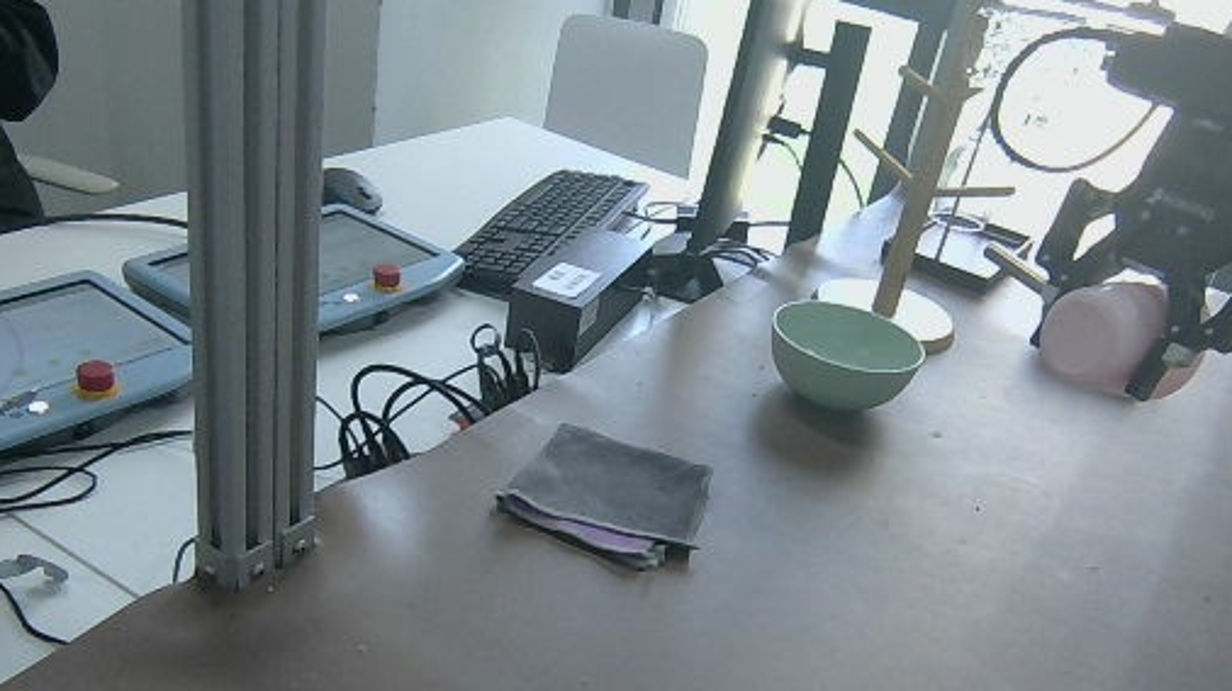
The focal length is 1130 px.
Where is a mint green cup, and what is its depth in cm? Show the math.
Pixel: (848, 361)
Endpoints: (773, 343), (913, 374)
Apparent size = √((913 - 773)² + (374 - 343)²) = 143 px
True size ≈ 11.8 cm
Distance from the camera = focal length × true size / apparent size = 1130 × 11.8 / 143 = 93.2 cm
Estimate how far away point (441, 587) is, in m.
0.685
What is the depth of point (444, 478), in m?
0.783
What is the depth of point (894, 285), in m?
1.145
